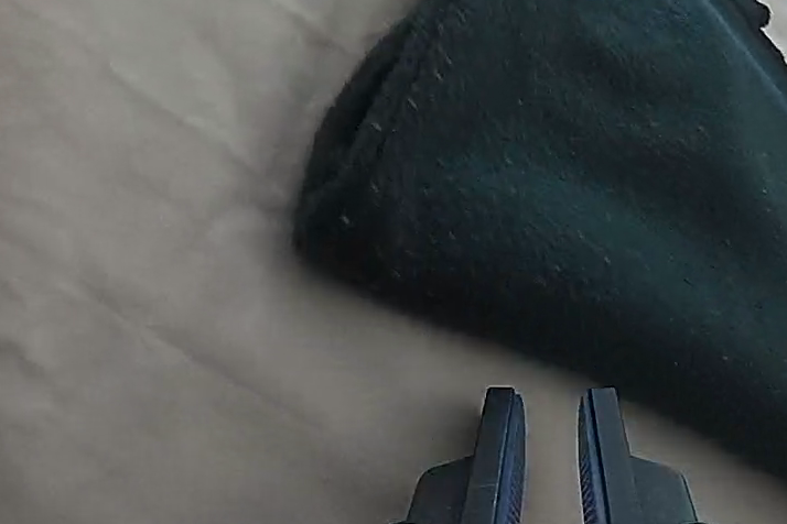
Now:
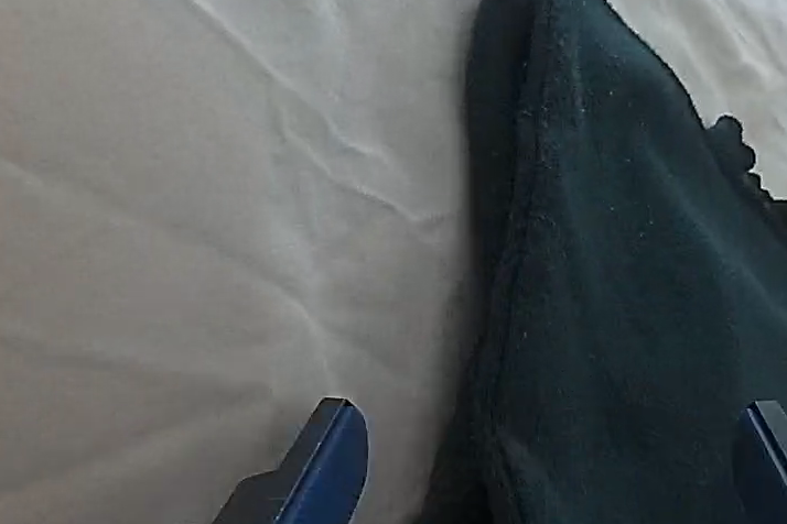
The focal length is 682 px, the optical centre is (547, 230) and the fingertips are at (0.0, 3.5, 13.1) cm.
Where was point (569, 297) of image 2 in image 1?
out of view
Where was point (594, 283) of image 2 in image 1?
out of view
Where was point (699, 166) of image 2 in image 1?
out of view
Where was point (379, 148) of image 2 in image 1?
out of view
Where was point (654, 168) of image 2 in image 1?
out of view
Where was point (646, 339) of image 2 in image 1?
[636, 28]
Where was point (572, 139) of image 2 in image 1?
out of view
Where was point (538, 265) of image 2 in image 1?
out of view
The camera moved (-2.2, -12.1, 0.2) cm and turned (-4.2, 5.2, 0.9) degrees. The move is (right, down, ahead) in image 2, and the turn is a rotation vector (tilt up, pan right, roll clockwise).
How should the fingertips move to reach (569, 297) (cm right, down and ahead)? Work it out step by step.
Same point in image 1: out of view, so can't triangulate
Depth by eye ≈ 19.7 cm
Right of the camera = (x - centre x) * depth / focal length = (569 - 547) * 19.7 / 682 = 0.6 cm
Down from the camera = (y - centre y) * depth / focal length = (297 - 230) * 19.7 / 682 = 1.9 cm
Offset = (right, down, depth) - fingertips = (0.6, 1.9, 19.7) - (0.0, 3.5, 13.1) = (0.6, -1.6, 6.6) cm
Between the fingers? no
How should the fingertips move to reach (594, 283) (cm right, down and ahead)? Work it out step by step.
Same point in image 1: out of view, so can't triangulate
Depth by eye ≈ 21.0 cm
Right of the camera = (x - centre x) * depth / focal length = (594 - 547) * 21.0 / 682 = 1.4 cm
Down from the camera = (y - centre y) * depth / focal length = (283 - 230) * 21.0 / 682 = 1.6 cm
Offset = (right, down, depth) - fingertips = (1.4, 1.6, 21.0) - (0.0, 3.5, 13.1) = (1.4, -1.9, 7.9) cm
Between the fingers? no
